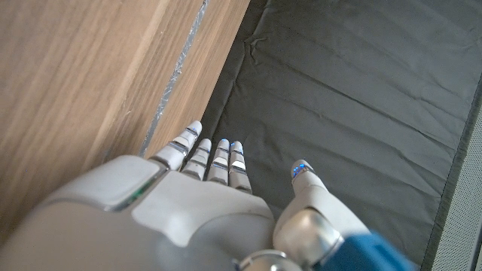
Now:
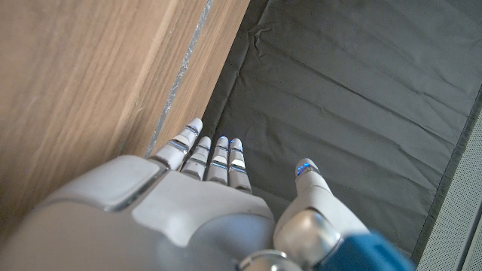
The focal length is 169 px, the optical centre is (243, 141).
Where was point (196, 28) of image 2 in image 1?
[190, 33]
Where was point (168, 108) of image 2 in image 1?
[160, 113]
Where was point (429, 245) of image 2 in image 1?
[438, 256]
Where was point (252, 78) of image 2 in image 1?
[249, 86]
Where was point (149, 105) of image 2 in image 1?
[138, 108]
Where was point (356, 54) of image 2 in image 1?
[352, 61]
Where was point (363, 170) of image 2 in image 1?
[365, 177]
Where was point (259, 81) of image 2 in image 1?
[256, 89]
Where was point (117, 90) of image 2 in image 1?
[99, 89]
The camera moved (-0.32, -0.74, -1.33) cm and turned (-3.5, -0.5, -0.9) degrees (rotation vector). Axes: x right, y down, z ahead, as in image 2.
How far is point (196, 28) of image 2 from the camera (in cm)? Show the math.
Match in image 1: (190, 33)
Lens distortion: small, but non-square pixels can throw off triangulation
Depth by eye: about 23.9 cm
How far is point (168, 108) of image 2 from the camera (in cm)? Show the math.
Match in image 1: (160, 113)
Lens distortion: small
With the camera's turn undone = (160, 113) rotated by (3.5, 0.5, 0.9) degrees = (161, 101)
Disparity in x = 161 - 168 = -7 px, too small to triangulate
Depth by eye: about 25.4 cm
